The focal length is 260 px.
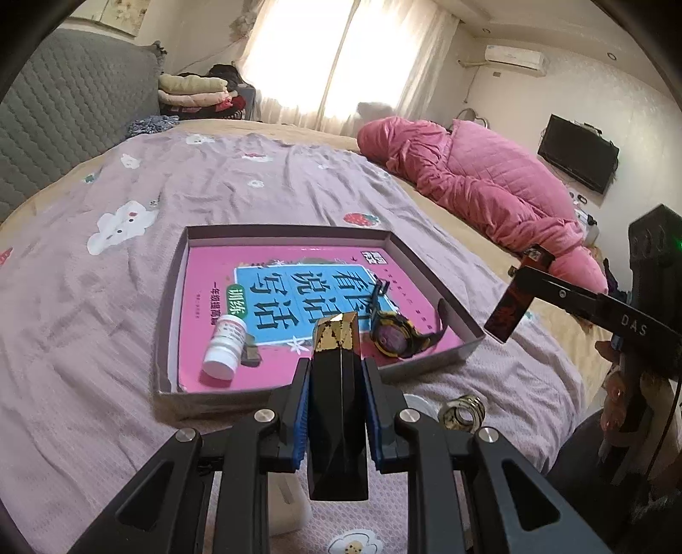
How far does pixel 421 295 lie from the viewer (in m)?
0.33

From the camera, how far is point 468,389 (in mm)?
237

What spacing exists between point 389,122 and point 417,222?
2.447 feet

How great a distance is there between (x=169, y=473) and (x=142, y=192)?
0.52m

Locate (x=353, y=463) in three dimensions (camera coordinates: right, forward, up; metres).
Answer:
(0.005, 0.081, -0.060)

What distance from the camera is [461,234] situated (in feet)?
2.14

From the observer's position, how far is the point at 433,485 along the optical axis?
1.97 inches

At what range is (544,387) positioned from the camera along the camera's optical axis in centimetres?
26.6

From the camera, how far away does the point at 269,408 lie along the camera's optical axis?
0.278 feet

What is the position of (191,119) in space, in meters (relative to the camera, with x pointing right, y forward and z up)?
(-0.982, 1.235, 1.195)

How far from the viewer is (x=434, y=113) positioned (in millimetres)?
2515

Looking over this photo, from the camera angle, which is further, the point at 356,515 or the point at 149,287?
the point at 149,287

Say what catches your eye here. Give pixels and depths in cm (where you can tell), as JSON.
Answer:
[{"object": "yellow-and-black watch", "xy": [396, 339], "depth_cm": 22.6}, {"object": "pink quilt", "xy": [481, 183], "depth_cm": 71.9}, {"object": "shallow cardboard tray", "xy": [170, 306], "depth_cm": 19.6}, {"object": "pink book", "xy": [204, 277], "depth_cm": 25.9}, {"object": "white pill bottle", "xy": [226, 347], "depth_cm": 17.6}, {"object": "lilac bedspread", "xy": [85, 341]}]

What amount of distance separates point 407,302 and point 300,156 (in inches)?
25.40

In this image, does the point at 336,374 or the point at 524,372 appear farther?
the point at 524,372

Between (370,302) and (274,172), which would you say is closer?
(370,302)

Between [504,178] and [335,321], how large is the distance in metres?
1.02

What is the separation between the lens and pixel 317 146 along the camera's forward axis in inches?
35.58
